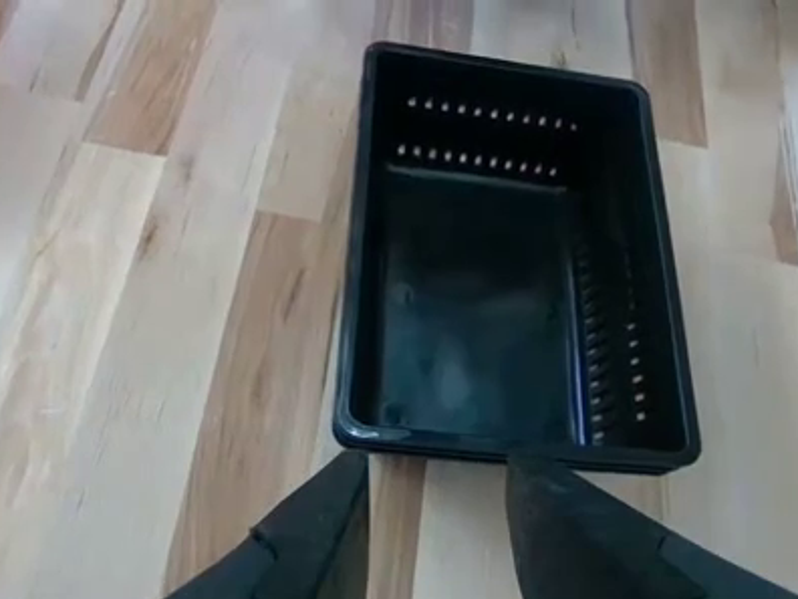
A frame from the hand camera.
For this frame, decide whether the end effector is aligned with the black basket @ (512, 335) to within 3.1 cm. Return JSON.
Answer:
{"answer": false}
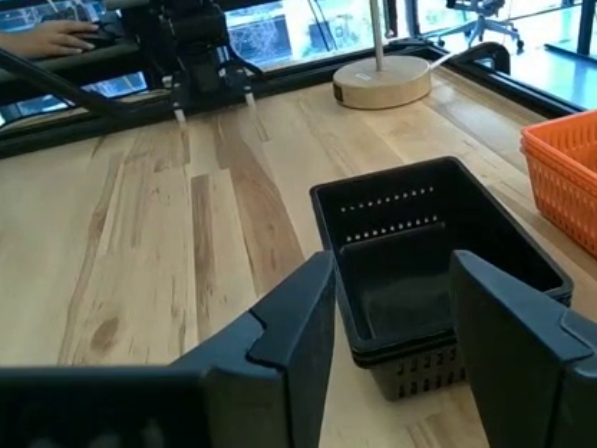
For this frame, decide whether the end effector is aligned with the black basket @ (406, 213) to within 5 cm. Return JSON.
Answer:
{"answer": false}
